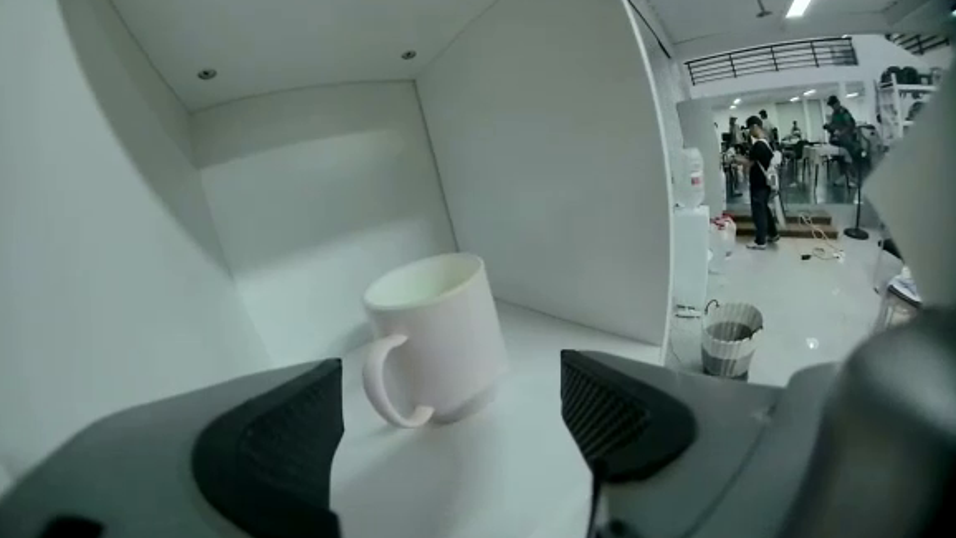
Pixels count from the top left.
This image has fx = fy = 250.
### how far away is the cup from the camera in this shot
Give it in cm.
Maybe 12.6 centimetres.

### What's the end-to-end length of the cup, in cm?
I make the cup about 11.0 centimetres.

